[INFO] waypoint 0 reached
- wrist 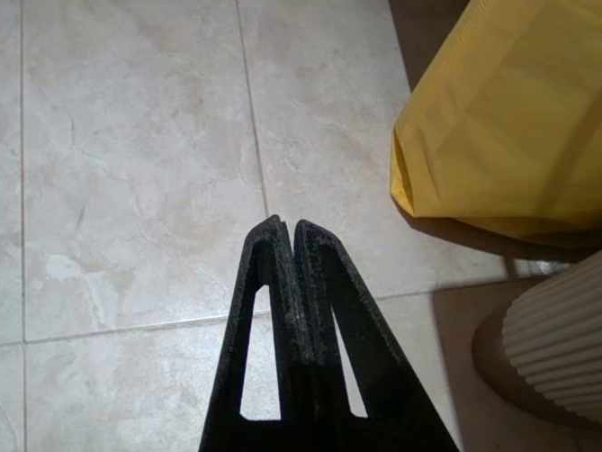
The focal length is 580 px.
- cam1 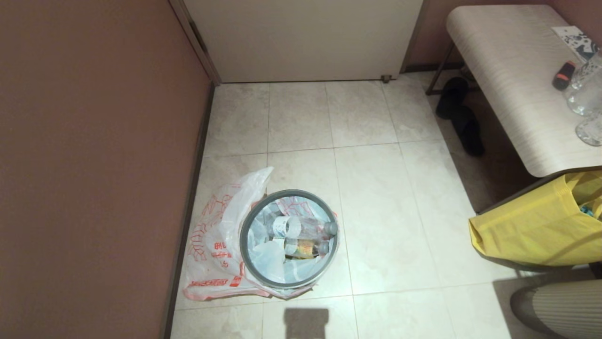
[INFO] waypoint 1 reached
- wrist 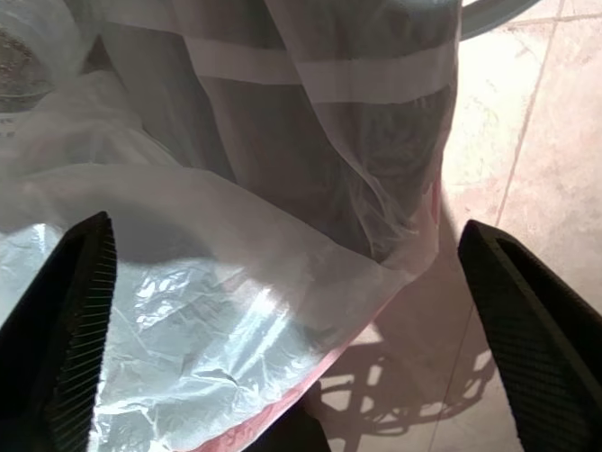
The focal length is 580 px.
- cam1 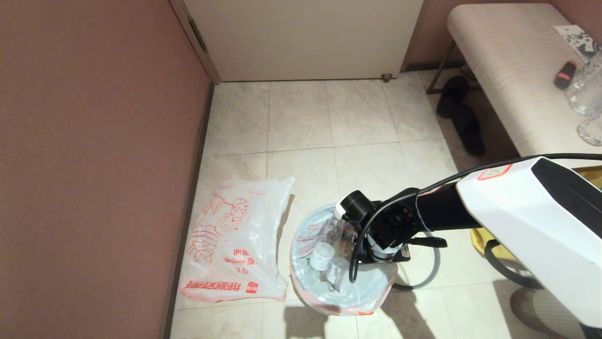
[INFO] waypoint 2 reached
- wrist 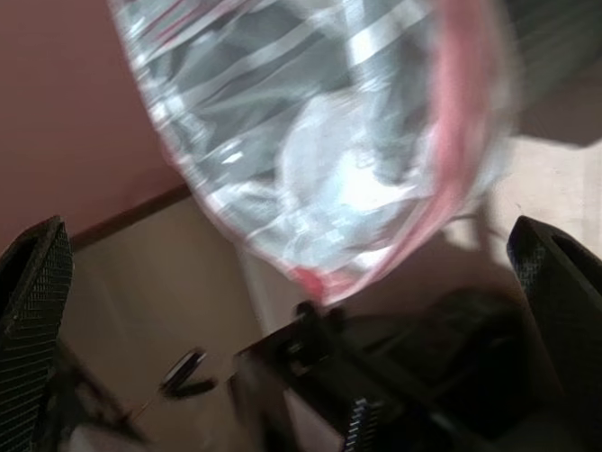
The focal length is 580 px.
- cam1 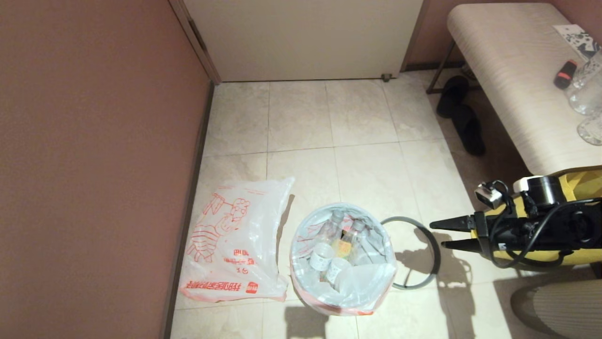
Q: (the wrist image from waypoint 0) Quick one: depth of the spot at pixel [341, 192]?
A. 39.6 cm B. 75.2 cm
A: B
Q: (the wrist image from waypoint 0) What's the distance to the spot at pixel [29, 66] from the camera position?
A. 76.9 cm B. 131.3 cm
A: A
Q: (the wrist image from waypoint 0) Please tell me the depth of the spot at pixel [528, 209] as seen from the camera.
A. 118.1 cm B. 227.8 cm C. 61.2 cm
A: C
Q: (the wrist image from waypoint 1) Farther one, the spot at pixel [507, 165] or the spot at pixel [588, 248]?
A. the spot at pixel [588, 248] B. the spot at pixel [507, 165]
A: A
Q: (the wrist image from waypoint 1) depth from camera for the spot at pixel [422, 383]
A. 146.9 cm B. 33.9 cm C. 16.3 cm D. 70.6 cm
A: D
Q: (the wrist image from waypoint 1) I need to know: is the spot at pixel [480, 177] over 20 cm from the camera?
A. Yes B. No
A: A
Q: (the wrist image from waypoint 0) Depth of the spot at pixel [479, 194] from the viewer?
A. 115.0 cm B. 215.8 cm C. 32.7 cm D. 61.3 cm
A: D
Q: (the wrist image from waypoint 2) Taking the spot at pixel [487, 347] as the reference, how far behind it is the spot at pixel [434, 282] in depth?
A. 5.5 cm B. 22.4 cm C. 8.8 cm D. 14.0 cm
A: D
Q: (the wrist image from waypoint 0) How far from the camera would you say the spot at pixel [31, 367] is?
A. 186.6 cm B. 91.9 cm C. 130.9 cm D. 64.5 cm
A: D
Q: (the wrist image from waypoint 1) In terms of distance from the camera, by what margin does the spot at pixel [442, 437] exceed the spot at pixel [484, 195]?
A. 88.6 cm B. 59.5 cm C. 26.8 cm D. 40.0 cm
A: C
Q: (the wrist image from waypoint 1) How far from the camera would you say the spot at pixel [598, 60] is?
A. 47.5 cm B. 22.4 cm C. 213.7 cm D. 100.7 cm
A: A
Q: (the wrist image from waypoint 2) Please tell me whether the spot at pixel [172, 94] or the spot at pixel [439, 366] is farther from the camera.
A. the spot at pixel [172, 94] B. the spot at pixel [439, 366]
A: B
